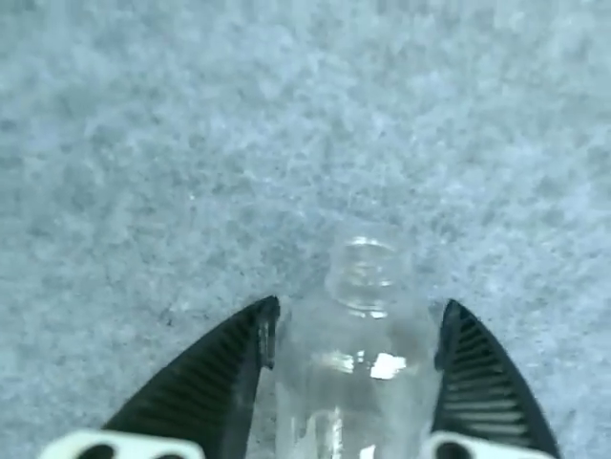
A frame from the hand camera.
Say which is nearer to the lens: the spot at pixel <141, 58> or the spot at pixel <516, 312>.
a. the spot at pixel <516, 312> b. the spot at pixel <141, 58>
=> b.
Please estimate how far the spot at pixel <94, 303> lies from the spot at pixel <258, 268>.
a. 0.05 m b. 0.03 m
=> a.
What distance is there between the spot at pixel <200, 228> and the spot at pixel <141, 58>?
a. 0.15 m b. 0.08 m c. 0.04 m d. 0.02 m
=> c.
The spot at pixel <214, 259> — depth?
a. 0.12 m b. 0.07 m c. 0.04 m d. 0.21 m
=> a.
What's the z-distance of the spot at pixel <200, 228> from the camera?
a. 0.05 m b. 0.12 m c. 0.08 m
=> b.
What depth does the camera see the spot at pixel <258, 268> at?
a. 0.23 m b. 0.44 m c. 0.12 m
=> c.
